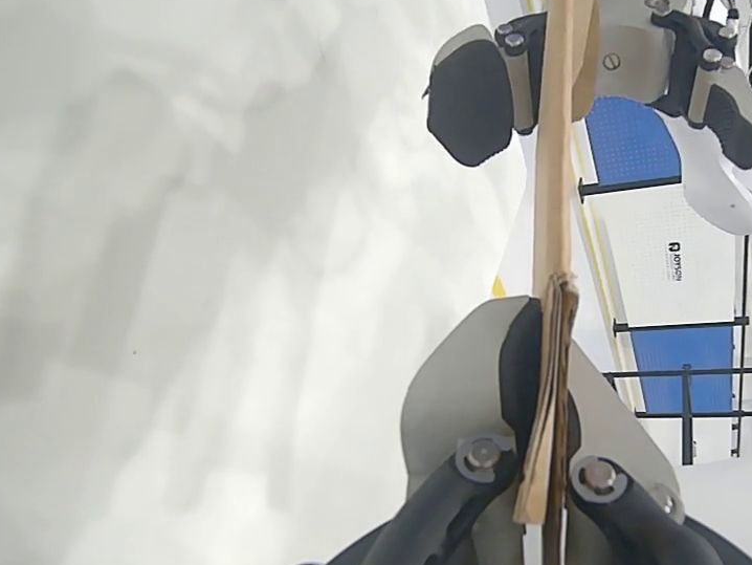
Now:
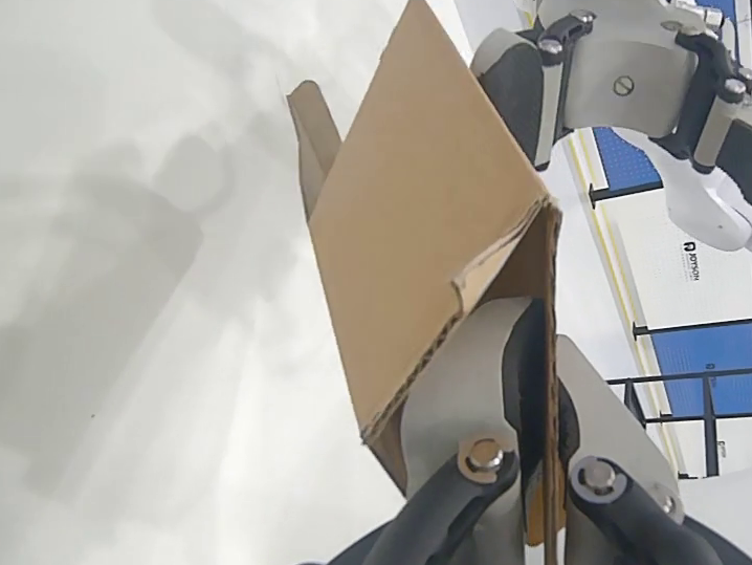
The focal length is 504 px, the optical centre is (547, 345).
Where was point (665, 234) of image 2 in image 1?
[651, 233]
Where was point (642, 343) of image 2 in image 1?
[621, 339]
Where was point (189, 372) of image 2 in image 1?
[225, 319]
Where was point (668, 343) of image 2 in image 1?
[647, 341]
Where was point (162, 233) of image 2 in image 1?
[206, 174]
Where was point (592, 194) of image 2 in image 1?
[581, 188]
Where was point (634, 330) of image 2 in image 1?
[614, 327]
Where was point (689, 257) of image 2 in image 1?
[673, 257]
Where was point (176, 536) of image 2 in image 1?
[206, 484]
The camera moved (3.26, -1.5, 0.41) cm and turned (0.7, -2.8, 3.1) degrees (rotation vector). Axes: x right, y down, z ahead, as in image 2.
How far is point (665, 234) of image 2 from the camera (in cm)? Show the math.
Match in image 1: (651, 233)
Lens distortion: small
Without the rotation = (651, 233) rotated by (-0.7, 2.8, -3.1) degrees = (670, 232)
Disparity in x = 670 - 665 = 5 px, too small to triangulate
Depth by eye ≈ 356.8 cm
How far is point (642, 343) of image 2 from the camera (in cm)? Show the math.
Match in image 1: (621, 339)
Lens distortion: small
Without the rotation = (621, 339) rotated by (-0.7, 2.8, -3.1) degrees = (646, 340)
Disparity in x = 646 - 642 = 4 px, too small to triangulate
Depth by eye ≈ 386.8 cm
